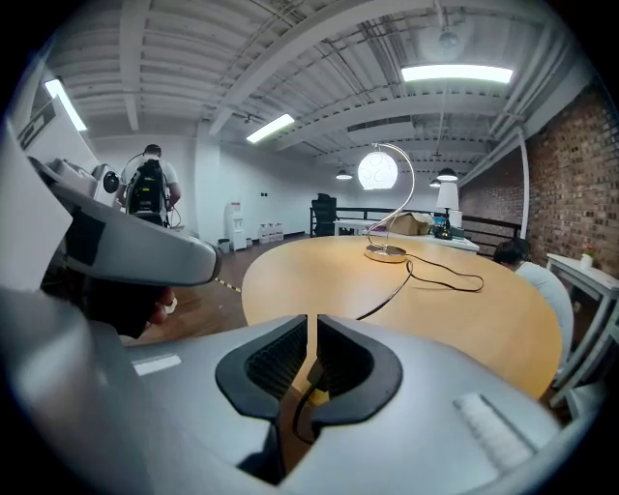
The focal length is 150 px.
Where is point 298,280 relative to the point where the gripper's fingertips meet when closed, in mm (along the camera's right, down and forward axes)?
(-22, 33, 226)

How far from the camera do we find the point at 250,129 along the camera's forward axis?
2829mm

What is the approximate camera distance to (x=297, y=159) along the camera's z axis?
4.432m

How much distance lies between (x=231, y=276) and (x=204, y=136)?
2.981 m

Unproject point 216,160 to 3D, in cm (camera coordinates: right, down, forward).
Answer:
(-205.5, -181.2, 259.2)

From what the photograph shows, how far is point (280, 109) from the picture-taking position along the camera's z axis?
2.234 m

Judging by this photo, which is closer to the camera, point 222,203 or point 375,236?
point 375,236

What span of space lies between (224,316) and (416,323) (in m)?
1.484

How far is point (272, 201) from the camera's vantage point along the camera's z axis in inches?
163.36

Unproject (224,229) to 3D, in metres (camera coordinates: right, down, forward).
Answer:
(-2.071, -0.351, 3.216)

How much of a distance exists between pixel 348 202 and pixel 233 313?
5.442m

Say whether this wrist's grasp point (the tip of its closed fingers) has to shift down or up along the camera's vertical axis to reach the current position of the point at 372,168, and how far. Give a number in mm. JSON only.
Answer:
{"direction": "up", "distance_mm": 283}

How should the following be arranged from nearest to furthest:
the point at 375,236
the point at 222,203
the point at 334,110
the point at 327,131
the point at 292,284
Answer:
1. the point at 292,284
2. the point at 375,236
3. the point at 334,110
4. the point at 327,131
5. the point at 222,203

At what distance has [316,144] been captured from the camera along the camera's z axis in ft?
12.876

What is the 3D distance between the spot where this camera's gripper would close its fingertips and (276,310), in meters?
0.139

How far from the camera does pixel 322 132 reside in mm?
2739

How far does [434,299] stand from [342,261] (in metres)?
0.279

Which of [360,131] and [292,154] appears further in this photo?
[292,154]

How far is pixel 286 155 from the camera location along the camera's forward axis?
4133 mm

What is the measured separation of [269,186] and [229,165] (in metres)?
1.241

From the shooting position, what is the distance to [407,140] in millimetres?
2970

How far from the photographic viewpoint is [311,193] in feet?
17.355

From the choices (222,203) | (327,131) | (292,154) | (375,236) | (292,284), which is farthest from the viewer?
(292,154)

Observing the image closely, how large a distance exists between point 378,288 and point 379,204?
5.576 meters

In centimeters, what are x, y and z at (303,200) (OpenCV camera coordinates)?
(-26.3, -153.3, 499.6)

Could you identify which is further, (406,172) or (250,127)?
(406,172)

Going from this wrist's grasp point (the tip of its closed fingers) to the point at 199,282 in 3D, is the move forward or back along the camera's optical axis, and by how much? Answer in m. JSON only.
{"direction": "back", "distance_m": 0.039}
